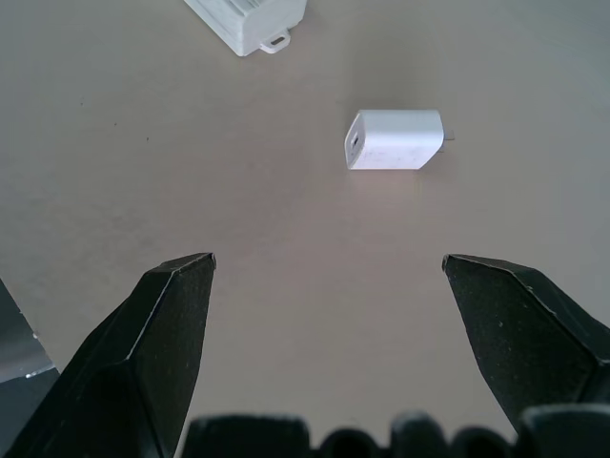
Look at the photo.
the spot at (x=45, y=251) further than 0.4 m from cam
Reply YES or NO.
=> NO
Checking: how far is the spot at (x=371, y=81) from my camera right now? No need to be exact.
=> Its depth is about 0.28 m.
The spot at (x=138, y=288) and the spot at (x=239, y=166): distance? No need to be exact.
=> It's about 0.17 m.
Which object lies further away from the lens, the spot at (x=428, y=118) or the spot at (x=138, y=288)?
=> The spot at (x=428, y=118) is deeper.
